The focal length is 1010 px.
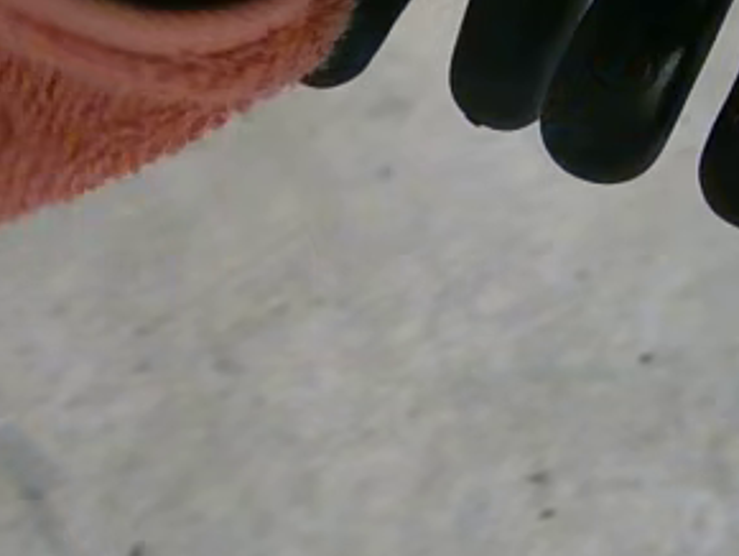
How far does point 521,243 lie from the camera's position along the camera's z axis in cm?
70.4

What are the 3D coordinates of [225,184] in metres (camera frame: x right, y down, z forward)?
(-0.086, -0.057, 0.619)

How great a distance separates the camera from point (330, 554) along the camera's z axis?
615 millimetres

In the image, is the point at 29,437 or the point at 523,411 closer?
the point at 29,437

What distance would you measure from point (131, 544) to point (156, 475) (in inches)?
1.49

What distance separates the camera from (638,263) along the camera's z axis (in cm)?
74.7

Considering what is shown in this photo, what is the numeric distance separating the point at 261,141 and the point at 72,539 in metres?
0.252

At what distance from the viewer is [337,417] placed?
0.629 metres

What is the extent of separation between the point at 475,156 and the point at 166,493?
0.986ft

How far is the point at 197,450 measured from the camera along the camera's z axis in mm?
590

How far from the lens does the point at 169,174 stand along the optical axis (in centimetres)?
60.6

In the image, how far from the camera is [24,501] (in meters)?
0.549

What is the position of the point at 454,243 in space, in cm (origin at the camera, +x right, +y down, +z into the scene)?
(5.9, -2.4, 68.2)

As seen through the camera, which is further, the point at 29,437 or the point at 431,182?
the point at 431,182

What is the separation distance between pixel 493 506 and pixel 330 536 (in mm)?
115

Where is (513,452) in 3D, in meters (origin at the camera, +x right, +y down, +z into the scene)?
(0.098, 0.116, 0.678)

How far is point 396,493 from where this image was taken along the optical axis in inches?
25.10

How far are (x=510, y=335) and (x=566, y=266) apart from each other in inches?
2.82

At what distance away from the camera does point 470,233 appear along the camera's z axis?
687 mm

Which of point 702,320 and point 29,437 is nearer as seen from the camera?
point 29,437

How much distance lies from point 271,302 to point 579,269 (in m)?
0.236
